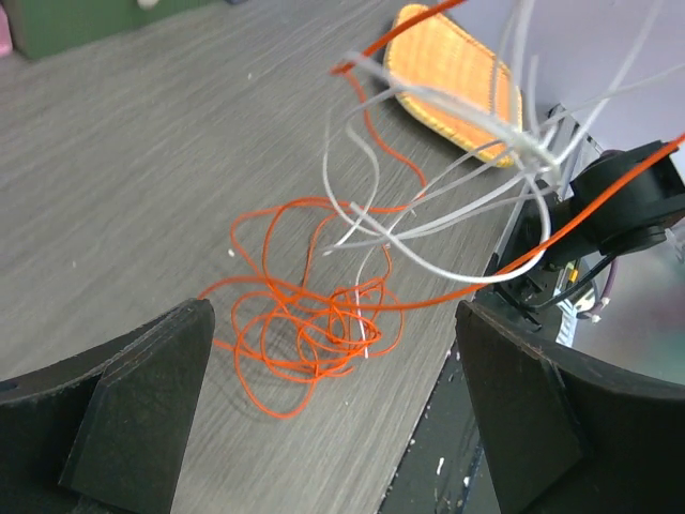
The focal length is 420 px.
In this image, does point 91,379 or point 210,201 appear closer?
point 91,379

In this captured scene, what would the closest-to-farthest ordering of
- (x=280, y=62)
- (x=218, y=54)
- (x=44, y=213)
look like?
(x=44, y=213), (x=218, y=54), (x=280, y=62)

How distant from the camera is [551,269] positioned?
1.497ft

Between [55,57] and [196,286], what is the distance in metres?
0.190

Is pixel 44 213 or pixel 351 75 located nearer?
pixel 44 213

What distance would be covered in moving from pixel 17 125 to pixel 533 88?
659 mm

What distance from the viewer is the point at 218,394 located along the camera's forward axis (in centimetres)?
26.0

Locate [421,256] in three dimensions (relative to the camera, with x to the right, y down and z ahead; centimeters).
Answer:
(7.2, -0.3, 38.9)

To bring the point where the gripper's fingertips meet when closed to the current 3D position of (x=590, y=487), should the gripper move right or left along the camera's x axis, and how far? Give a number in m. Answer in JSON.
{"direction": "right", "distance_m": 0.047}

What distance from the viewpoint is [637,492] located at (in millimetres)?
64

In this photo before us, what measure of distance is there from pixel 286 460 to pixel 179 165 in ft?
0.712

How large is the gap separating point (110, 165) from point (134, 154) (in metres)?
0.018

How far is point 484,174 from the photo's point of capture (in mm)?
487

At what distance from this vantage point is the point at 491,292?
41.6 cm

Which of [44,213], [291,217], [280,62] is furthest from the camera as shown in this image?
[280,62]

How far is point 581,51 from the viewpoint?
595 millimetres

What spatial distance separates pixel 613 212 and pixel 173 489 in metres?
0.393

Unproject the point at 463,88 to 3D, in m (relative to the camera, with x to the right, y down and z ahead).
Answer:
(0.151, -0.215, 0.525)

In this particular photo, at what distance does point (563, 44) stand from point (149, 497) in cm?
71.9

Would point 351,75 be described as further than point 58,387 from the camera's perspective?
Yes

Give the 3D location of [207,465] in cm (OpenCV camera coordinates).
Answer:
(-7.9, 12.0, 24.2)

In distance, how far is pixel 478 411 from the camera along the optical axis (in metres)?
0.127

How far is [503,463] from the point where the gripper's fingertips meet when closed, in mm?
70

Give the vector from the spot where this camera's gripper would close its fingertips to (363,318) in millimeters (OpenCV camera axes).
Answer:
(19, 28, 178)

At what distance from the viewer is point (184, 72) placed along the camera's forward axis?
339 millimetres

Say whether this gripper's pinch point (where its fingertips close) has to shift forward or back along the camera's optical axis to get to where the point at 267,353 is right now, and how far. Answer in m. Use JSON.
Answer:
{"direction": "forward", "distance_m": 0.135}

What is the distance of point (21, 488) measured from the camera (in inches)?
2.48
